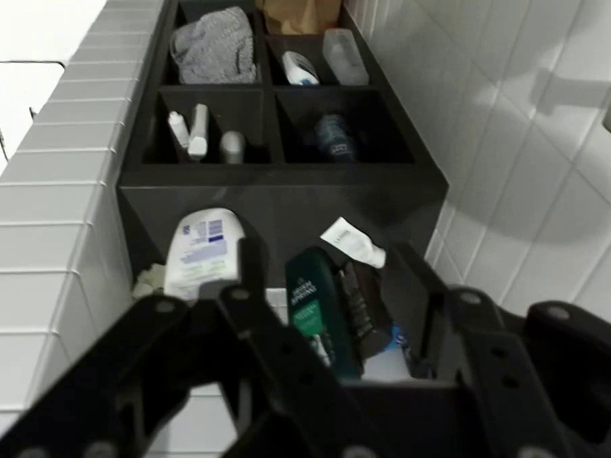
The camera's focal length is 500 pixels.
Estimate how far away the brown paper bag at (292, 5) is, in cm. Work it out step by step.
Actual size ≈ 19.3 cm
Edge pixels: (257, 5), (340, 5)
Apparent size = 340 − 257 = 83 px
Distance = focal length × actual size ÷ apparent size = 500 × 19.3 ÷ 83 = 116.3 cm
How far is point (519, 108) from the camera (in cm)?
50.7
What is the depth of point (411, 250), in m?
0.156
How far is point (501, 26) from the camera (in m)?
0.541
